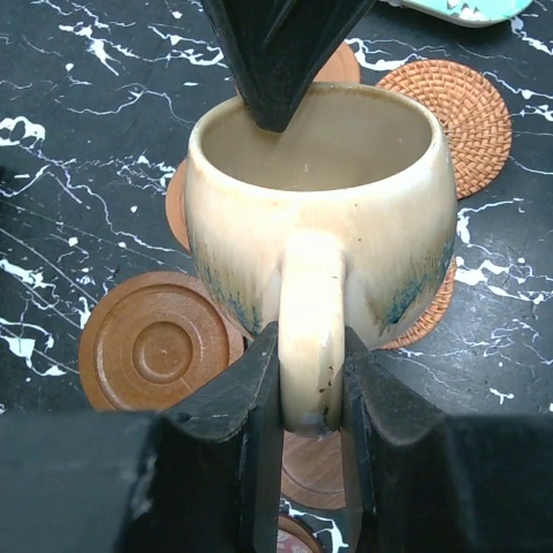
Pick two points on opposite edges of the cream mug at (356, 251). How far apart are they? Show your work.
Actual size ≈ 8.9 cm
Opposite edges: (200, 279), (455, 234)
Apparent size = sqrt((455 - 200)^2 + (279 - 234)^2) = 259 px
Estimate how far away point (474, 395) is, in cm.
29.5
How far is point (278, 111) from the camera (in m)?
0.174
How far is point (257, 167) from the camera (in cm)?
19.2
